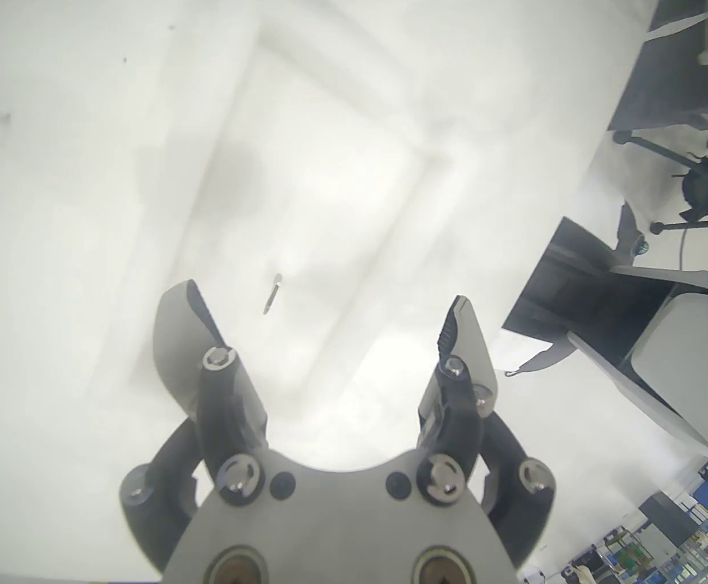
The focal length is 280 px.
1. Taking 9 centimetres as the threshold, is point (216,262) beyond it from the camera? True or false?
True
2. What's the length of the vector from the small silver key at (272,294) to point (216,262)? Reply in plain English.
Just about 4.3 centimetres.
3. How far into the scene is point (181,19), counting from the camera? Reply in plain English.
Approximately 13.3 centimetres.
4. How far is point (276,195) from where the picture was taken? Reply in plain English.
About 17.8 centimetres.
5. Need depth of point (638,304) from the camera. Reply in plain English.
Estimated at 65.3 centimetres.
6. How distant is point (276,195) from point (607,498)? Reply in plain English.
It's about 402.6 centimetres.
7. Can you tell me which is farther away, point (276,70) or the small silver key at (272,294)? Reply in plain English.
The more distant is the small silver key at (272,294).
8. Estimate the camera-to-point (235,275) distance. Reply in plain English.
Around 18.9 centimetres.
